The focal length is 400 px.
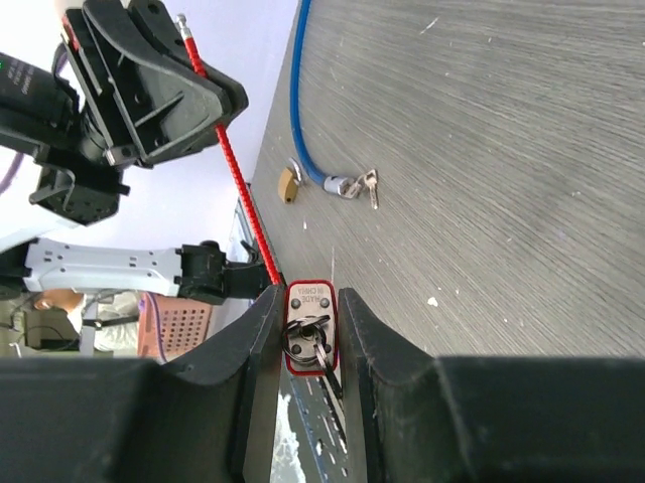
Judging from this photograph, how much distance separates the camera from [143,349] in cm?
107.4

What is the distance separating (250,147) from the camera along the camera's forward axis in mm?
844

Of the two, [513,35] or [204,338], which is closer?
[513,35]

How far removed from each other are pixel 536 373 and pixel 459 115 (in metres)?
0.306

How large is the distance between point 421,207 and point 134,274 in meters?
0.426

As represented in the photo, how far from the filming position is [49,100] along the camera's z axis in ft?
0.977

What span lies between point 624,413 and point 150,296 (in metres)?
1.059

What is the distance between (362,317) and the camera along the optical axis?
107mm

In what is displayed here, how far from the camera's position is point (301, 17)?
0.631m

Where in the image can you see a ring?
(319, 340)

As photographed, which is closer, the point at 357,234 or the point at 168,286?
the point at 357,234

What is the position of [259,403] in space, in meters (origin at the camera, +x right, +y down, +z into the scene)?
(-0.012, 0.034, 0.084)

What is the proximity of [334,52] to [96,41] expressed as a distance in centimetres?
35.3

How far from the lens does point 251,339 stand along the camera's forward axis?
9.1 cm

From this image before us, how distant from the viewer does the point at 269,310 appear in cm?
11.4

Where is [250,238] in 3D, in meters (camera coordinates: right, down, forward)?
(-0.136, -0.014, 0.809)

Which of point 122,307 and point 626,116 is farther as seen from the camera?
point 122,307

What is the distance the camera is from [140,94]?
0.249 m
